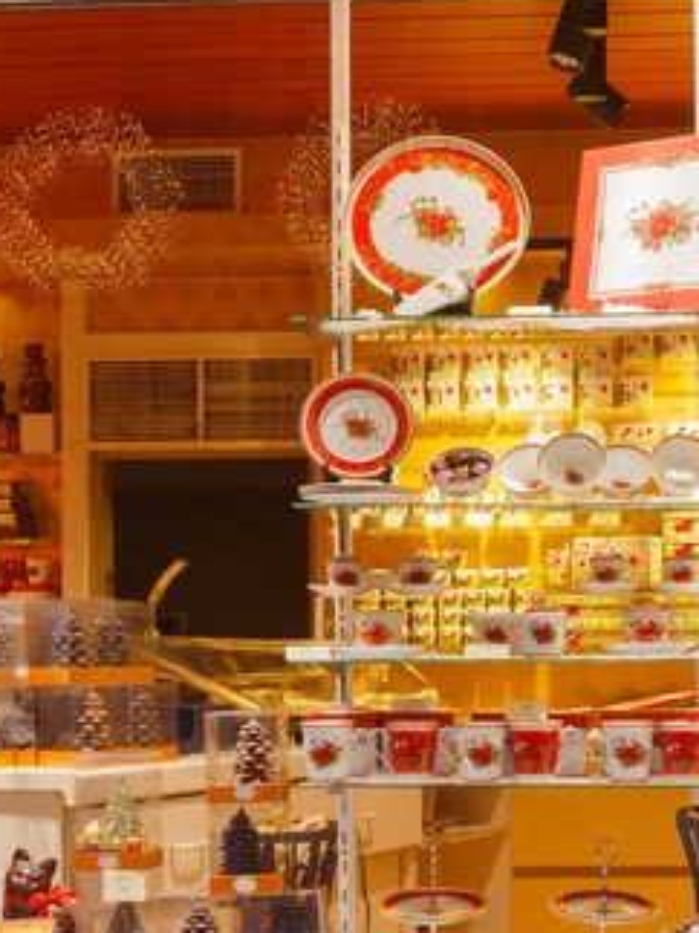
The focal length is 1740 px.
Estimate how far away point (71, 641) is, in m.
4.14
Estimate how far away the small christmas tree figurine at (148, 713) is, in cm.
418.8
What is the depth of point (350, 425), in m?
3.40
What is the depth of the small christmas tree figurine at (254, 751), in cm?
313.9
